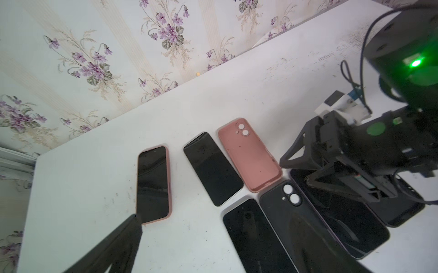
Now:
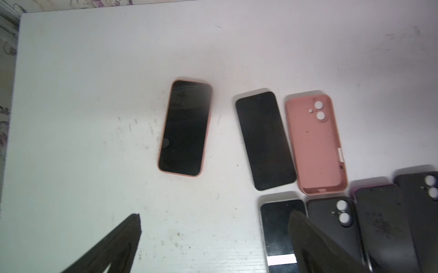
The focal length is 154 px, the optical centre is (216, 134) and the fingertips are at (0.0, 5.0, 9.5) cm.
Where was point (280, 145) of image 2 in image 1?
[223, 165]
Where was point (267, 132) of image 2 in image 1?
[210, 159]
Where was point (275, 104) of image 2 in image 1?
[211, 139]
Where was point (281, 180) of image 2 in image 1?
[233, 190]
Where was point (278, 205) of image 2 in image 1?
[236, 211]
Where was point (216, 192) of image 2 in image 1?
[187, 224]
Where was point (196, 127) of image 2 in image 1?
[159, 178]
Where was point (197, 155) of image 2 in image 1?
[164, 199]
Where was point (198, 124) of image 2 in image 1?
[160, 175]
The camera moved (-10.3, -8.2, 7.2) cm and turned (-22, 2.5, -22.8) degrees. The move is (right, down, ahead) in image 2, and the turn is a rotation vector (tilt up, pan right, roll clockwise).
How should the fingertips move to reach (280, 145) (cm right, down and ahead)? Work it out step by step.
Match in image 1: (223, 165)
Lens distortion: small
With the camera's turn undone = (223, 165) rotated by (22, -2.5, 22.8) degrees = (216, 106)
Shift in x = 216 - 280 = -64 px
Pixels from centre = 216 - 216 = 0 px
Depth = (focal length * move right - pixels from centre * move ahead) / shift = (154 * (-10.3) - 0 * 7.2) / (-64) = (-1586.2 - 0) / (-64) = -1586.2 / (-64) = 24.8 cm
Right of the camera = (x - centre x) * depth / focal length = (280 - 216) * 24.8 / 154 = 10.3 cm
Down from the camera = (y - centre y) * depth / focal length = (145 - 134) * 24.8 / 154 = 1.8 cm
From the fingertips = (right, down, depth) - fingertips = (10.3, 1.8, 24.8) - (0.0, 5.0, 9.5) = (10.3, -3.2, 15.3) cm
If I closed now, would that point be between the fingertips? no
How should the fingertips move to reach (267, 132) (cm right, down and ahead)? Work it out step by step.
Match in image 1: (210, 159)
Lens distortion: small
With the camera's turn undone = (210, 159) rotated by (22, -2.5, 22.8) degrees = (206, 95)
Shift in x = 206 - 267 = -61 px
Pixels from centre = 206 - 216 = -10 px
Depth = (focal length * move right - pixels from centre * move ahead) / shift = (154 * (-10.3) - (-10) * 7.2) / (-61) = (-1586.2 - (-72)) / (-61) = -1514.2 / (-61) = 24.8 cm
Right of the camera = (x - centre x) * depth / focal length = (267 - 216) * 24.8 / 154 = 8.2 cm
Down from the camera = (y - centre y) * depth / focal length = (132 - 134) * 24.8 / 154 = -0.3 cm
From the fingertips = (right, down, depth) - fingertips = (8.2, -0.3, 24.8) - (0.0, 5.0, 9.5) = (8.2, -5.3, 15.3) cm
If I closed now, would that point be between the fingertips? no
